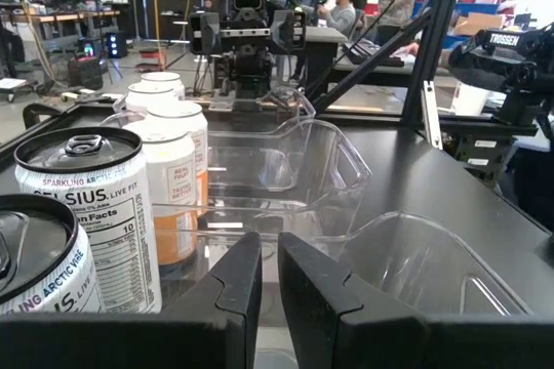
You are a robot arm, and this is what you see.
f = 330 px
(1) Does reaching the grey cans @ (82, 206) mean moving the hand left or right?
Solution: Left.
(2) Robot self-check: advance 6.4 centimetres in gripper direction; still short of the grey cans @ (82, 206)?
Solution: No.
